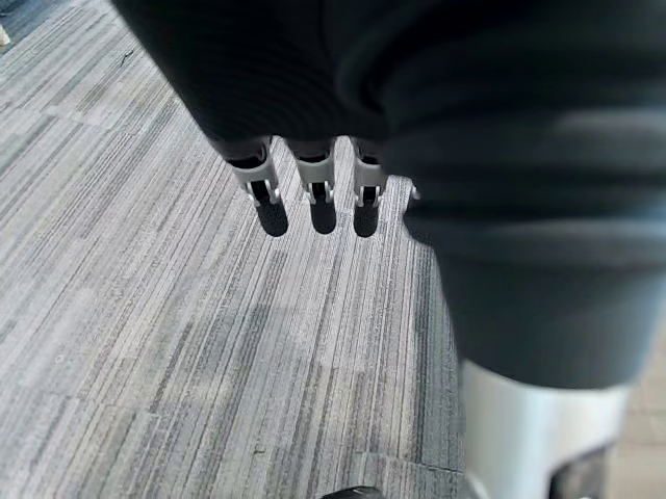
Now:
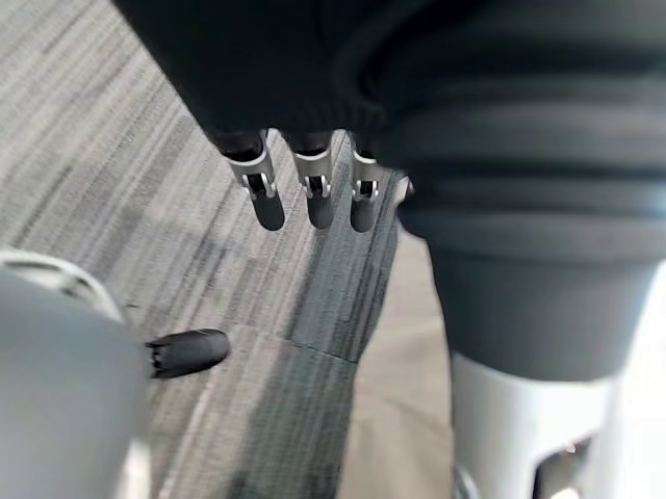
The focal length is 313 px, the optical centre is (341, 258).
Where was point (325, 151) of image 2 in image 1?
on the gripper
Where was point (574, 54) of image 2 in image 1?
on the gripper
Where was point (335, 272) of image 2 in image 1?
[448, 369]
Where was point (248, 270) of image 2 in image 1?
[359, 387]
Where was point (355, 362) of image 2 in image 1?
hidden
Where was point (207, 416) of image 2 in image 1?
out of view
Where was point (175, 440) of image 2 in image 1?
out of view
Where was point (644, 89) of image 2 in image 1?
moved
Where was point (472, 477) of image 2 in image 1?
on the gripper
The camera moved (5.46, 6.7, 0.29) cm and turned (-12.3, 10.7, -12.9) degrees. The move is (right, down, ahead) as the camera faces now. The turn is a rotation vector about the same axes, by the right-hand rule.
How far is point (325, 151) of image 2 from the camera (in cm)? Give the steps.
Same point in image 1: it moves with the camera, so can't triangulate
Depth ≈ 13.9 cm
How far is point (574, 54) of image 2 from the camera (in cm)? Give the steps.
Same point in image 1: it moves with the camera, so can't triangulate
Depth ≈ 4.4 cm
